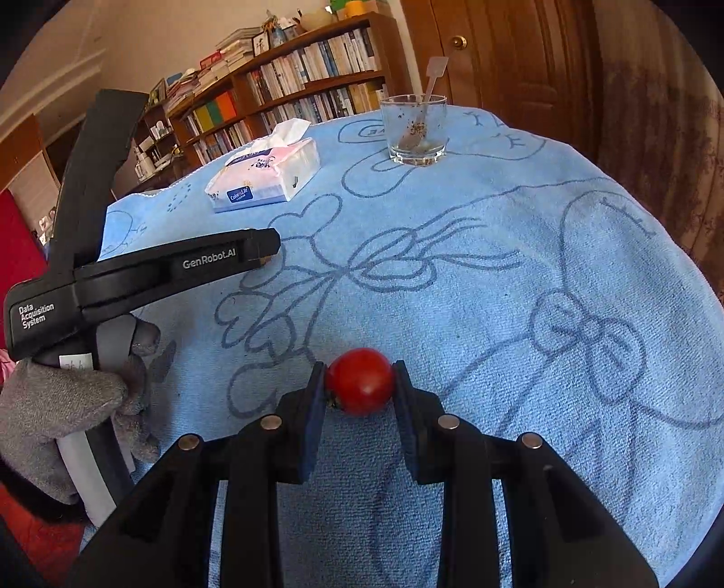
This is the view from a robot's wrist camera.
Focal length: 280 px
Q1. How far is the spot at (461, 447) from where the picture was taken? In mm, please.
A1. Roughly 64 mm.

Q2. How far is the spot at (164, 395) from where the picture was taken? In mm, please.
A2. Roughly 152 mm.

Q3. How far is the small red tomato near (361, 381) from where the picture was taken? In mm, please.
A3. Roughly 104 mm.

